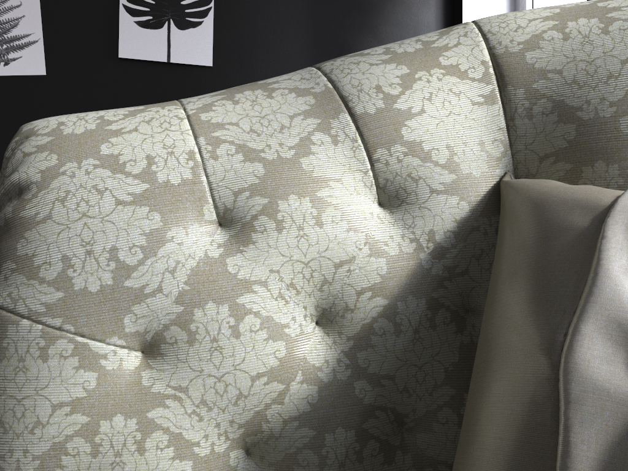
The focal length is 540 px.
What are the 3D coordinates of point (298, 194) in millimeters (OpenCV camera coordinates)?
(-19, -66, 692)

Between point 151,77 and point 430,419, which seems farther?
point 151,77

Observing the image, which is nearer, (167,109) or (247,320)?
(247,320)

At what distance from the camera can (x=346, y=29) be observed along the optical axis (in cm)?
265

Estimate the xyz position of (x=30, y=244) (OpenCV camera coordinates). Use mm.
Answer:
(-327, -2, 628)

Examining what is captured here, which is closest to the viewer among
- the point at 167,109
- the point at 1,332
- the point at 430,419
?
the point at 1,332

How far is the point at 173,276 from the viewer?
64 cm

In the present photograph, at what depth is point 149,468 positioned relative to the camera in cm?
60

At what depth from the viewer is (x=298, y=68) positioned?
8.49ft

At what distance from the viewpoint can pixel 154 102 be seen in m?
2.42

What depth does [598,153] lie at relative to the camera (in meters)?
0.68

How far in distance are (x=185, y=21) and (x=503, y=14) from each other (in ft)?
6.29

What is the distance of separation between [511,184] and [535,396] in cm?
32

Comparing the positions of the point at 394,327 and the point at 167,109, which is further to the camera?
the point at 167,109

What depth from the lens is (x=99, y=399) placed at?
61 centimetres

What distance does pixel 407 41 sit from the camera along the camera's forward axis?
2.78 feet

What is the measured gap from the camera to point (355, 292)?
2.25 ft

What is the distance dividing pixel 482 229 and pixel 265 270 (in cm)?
29

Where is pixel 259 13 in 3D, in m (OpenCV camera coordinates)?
(-0.26, -1.09, 2.53)

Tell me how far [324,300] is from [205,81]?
203cm

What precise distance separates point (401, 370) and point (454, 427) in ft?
0.33

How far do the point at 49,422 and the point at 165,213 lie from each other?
263mm

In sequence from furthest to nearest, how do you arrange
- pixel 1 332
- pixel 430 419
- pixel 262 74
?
pixel 262 74, pixel 430 419, pixel 1 332
